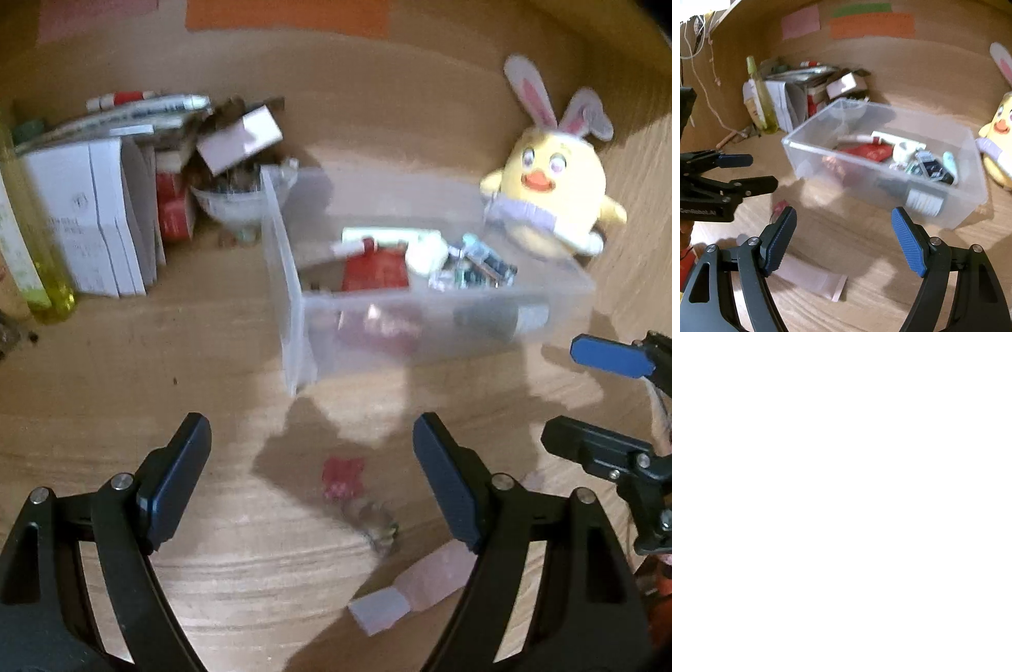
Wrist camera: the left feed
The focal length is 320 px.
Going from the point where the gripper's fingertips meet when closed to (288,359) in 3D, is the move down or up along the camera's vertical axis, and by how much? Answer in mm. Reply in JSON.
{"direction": "up", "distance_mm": 21}

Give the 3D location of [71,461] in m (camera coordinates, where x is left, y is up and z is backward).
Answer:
(0.159, -0.078, -0.131)

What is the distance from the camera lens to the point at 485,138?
0.34m

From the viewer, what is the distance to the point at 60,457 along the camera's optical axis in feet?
0.43

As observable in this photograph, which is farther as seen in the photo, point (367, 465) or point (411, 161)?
point (411, 161)

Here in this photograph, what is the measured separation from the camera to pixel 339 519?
14.5 centimetres

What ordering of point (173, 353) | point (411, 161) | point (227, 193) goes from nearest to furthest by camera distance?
point (173, 353), point (227, 193), point (411, 161)

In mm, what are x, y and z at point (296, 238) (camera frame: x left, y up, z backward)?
(36, 91, -286)

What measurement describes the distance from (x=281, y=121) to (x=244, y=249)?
15.6 centimetres

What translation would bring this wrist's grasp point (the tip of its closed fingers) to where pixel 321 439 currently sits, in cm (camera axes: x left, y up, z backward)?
(-0.2, -2.5, -4.4)

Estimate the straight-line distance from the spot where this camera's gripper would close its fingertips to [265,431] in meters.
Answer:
0.06

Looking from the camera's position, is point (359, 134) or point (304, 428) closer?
point (304, 428)

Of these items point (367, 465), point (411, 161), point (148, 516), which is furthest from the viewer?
point (411, 161)

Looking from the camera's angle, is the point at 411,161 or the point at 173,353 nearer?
the point at 173,353

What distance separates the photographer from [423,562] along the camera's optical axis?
0.391 feet

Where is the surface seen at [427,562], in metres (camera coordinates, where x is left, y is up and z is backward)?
(-0.046, -0.108, -0.120)

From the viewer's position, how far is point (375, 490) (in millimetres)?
158

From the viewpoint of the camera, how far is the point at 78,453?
13.6cm

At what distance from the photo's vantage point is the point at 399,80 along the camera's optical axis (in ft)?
0.88

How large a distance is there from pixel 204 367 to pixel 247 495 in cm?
8.8

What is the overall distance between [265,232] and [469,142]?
315 millimetres

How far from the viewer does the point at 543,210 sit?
0.929 feet

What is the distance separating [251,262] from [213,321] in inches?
2.95

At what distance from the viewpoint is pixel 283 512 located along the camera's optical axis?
0.472 ft

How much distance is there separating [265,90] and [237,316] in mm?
245

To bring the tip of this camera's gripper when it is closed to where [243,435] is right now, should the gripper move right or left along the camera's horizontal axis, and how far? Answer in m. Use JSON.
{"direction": "left", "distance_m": 0.042}

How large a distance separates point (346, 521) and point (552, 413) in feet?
0.59
